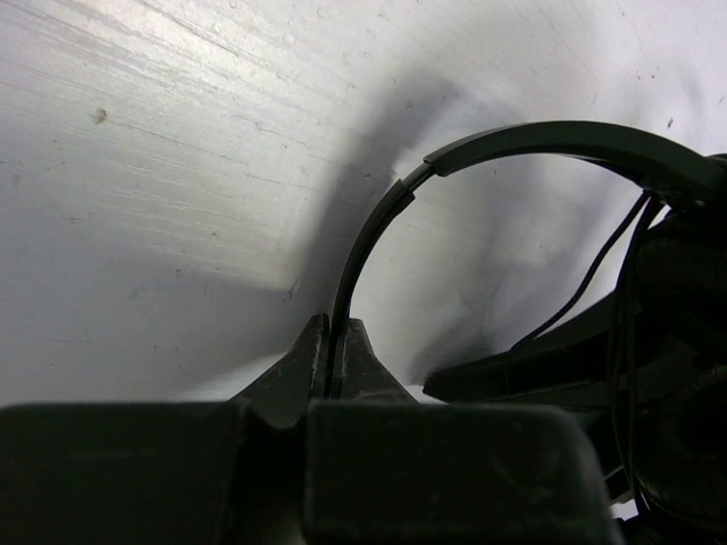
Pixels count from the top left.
Operator: How far is the thin headband at pixel column 534, row 139 from me, looking through this camera?
Robot: 11.1 cm
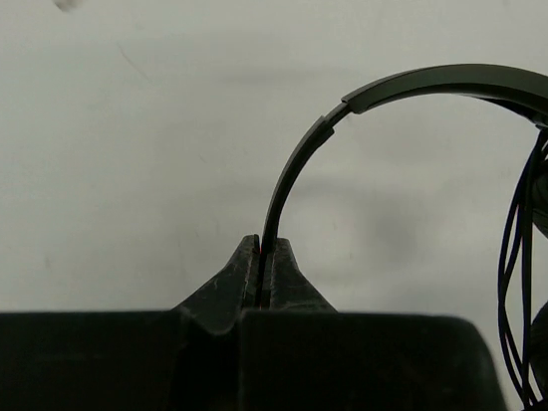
Operator: How far is the thin black headband at pixel column 449, row 80 from me, looking through this camera?
Robot: 11.0 cm
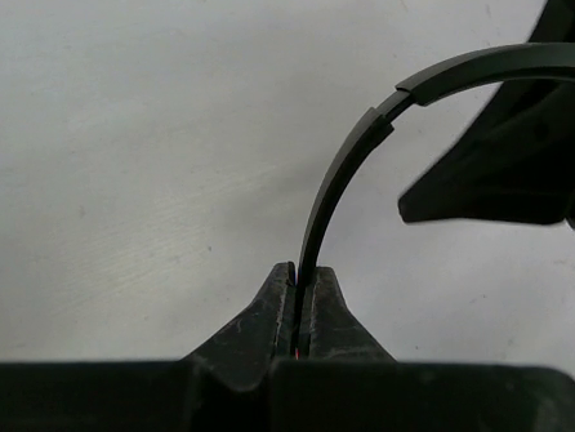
Operator: How far is the thin arched headband at pixel column 361, row 151 from me, looking through this camera?
Robot: 12.5 cm
